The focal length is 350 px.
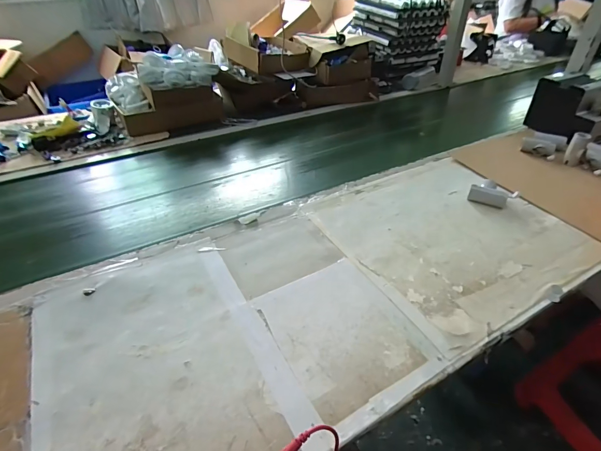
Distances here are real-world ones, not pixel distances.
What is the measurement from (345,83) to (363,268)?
2.843ft

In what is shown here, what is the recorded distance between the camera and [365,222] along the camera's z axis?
714 millimetres

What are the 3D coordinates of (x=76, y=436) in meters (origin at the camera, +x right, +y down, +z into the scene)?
(-0.256, 0.241, 0.404)

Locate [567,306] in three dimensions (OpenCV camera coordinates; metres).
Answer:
(0.836, 0.254, 1.106)

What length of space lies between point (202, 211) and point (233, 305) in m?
0.285

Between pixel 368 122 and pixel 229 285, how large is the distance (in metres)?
1.006

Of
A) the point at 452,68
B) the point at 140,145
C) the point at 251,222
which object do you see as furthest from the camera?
the point at 452,68

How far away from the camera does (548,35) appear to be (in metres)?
1.862

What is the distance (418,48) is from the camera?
144.9 centimetres

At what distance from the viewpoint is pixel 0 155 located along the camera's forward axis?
3.059 ft

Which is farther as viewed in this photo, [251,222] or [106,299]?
[251,222]

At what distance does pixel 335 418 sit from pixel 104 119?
1.039 meters

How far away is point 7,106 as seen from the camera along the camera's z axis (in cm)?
206.1

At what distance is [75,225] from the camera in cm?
87.1

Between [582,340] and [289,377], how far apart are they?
3.209 feet

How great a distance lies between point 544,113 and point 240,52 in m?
0.966

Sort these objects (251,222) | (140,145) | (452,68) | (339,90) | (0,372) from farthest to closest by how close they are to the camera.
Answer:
(452,68) > (339,90) > (140,145) > (251,222) > (0,372)

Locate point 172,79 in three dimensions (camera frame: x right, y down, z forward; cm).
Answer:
(-36.8, -42.0, 101.7)

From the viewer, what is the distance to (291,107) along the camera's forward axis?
4.047 ft

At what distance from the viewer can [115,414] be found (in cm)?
42.6

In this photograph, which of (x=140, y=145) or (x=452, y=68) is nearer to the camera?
(x=140, y=145)

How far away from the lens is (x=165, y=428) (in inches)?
16.12

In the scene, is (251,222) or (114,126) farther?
(114,126)
